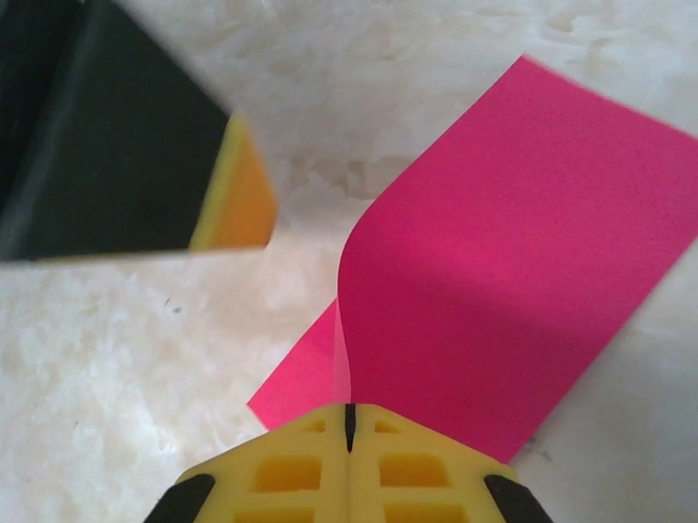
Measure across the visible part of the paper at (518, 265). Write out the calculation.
Real size ≈ 10.9 cm
Edge pixels: (404, 173), (610, 340)
Size in pixels = √((610 - 404)² + (340 - 173)²) = 265 px
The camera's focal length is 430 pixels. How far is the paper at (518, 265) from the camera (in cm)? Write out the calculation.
Depth = focal length · real size / size in pixels = 430 · 10.9 / 265 = 17.7 cm
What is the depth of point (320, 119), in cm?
23.8
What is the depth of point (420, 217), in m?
0.19
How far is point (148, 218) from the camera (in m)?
0.09
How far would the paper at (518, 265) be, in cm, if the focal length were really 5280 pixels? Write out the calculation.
Depth = focal length · real size / size in pixels = 5280 · 10.9 / 265 = 217.2 cm
